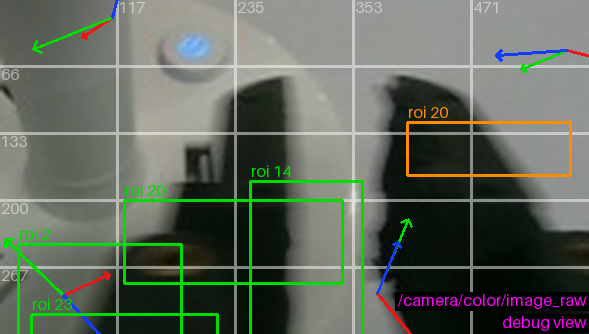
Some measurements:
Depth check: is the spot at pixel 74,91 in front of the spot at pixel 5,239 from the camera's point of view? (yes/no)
Yes
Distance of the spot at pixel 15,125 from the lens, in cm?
15.7
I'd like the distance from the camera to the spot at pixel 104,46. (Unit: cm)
11.4
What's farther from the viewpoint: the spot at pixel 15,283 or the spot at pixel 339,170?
spot at pixel 339,170
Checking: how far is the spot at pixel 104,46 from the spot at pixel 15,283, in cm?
5.3
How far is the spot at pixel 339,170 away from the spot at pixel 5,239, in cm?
7.0
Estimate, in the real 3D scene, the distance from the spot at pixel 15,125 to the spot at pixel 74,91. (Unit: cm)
4.5
